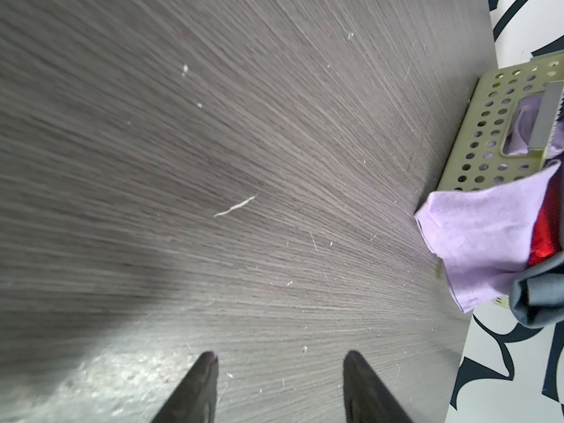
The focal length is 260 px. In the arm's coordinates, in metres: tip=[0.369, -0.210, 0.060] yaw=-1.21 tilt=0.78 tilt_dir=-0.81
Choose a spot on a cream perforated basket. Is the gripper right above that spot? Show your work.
Cream perforated basket: pixel (479, 167)
Going straight down, the gripper lands at: (212, 319)
Gap right in the picture ≈ 0.294 m
Gap up in the picture ≈ 0.068 m
Picture right, in the arm's axes = (cos(yaw), sin(yaw)) = (cos(-1.21), sin(-1.21)) = (0.353, -0.936)
Picture up, in the arm's axes = (-sin(yaw), cos(yaw)) = (0.936, 0.353)
Move = gap right · picture right + gap up · picture up = 0.294 · (0.353, -0.936) + 0.068 · (0.936, 0.353) = (0.167, -0.251) m
Goal = tip + move = (0.369, -0.210) + (0.167, -0.251) = (0.536, -0.461) m
Length of the move = √(0.167² + (-0.251)²) = 0.301 m
Lined up (within 0.02 m)? 0.301 ≥ 0.02, so no
